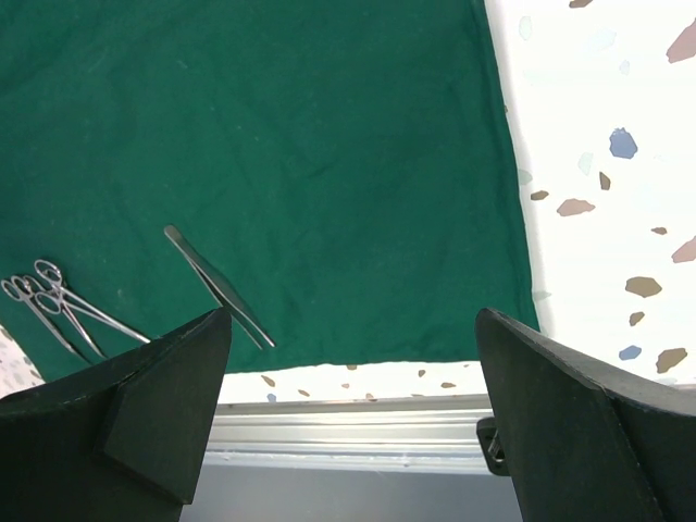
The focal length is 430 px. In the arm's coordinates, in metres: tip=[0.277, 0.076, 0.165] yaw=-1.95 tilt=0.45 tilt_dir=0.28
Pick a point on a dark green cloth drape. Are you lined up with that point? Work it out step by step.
Dark green cloth drape: pixel (322, 144)
Going straight down, the gripper lands at: (422, 181)
Offset right in the image ≈ -0.067 m
Offset up in the image ≈ 0.020 m
Image right, in the arm's axes = (cos(yaw), sin(yaw)) = (cos(-1.95), sin(-1.95)) = (-0.370, -0.929)
Image up, in the arm's axes = (-sin(yaw), cos(yaw)) = (0.929, -0.370)
Move = offset right * image right + offset up * image up = -0.067 * (-0.370, -0.929) + 0.020 * (0.929, -0.370) = (0.043, 0.055) m
New position = tip + move = (0.277, 0.076) + (0.043, 0.055) = (0.320, 0.131) m
Length of the move = sqrt(0.043^2 + 0.055^2) = 0.070 m
Lined up (within 0.02 m)? 0.070 >= 0.02, so no
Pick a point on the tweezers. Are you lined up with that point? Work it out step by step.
Tweezers: pixel (213, 280)
Going straight down, the gripper lands at: (422, 181)
Offset right in the image ≈ -0.177 m
Offset up in the image ≈ -0.107 m
Image right, in the arm's axes = (cos(yaw), sin(yaw)) = (cos(-1.95), sin(-1.95)) = (-0.370, -0.929)
Image up, in the arm's axes = (-sin(yaw), cos(yaw)) = (0.929, -0.370)
Move = offset right * image right + offset up * image up = -0.177 * (-0.370, -0.929) + (-0.107) * (0.929, -0.370) = (-0.034, 0.204) m
New position = tip + move = (0.277, 0.076) + (-0.034, 0.204) = (0.243, 0.280) m
Length of the move = sqrt((-0.034)^2 + 0.204^2) = 0.207 m
Lined up (within 0.02 m)? 0.207 >= 0.02, so no
